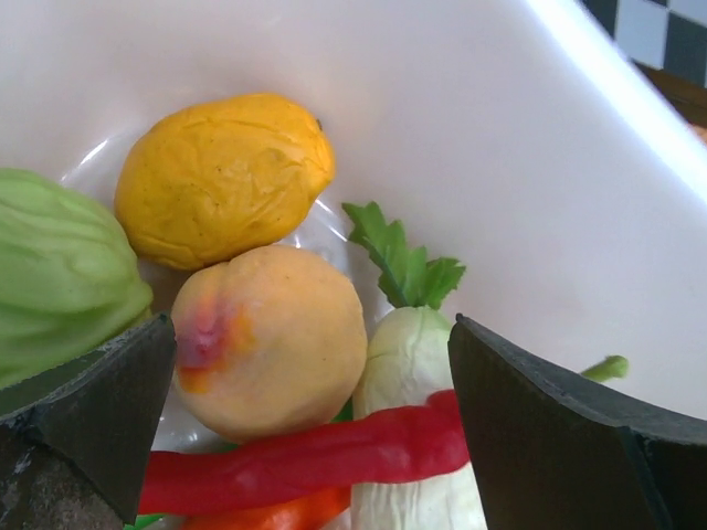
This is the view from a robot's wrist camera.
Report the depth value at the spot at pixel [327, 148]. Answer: Approximately 191 millimeters.
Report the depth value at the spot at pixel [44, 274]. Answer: Approximately 116 millimeters.
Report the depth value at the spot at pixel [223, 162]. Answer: Approximately 168 millimeters.
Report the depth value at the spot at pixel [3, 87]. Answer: Approximately 130 millimeters.
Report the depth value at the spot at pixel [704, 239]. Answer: Approximately 139 millimeters.
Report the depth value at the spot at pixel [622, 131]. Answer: Approximately 130 millimeters.
